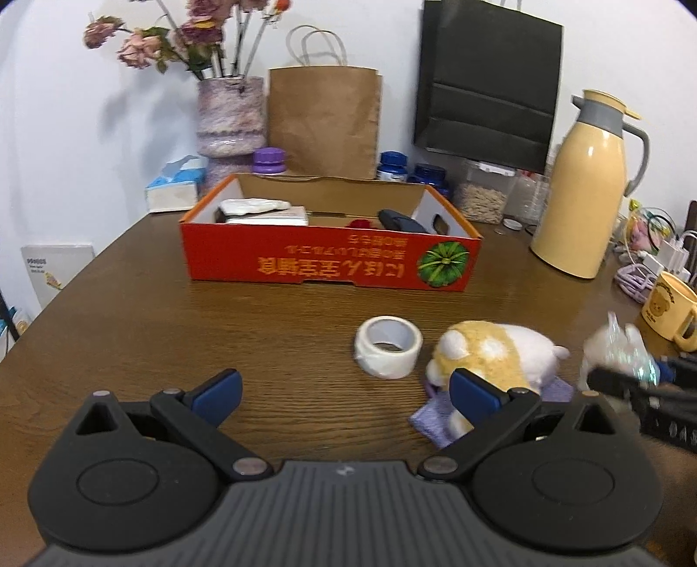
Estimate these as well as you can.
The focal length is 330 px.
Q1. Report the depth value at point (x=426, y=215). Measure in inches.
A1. I'd estimate 19.5 inches.

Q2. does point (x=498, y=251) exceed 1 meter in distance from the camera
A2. No.

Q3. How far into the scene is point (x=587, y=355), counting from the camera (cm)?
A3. Somewhere near 17.3 centimeters.

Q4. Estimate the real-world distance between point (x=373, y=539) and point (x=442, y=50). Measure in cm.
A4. Just about 61.5 centimeters.

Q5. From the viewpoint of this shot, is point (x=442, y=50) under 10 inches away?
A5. No.

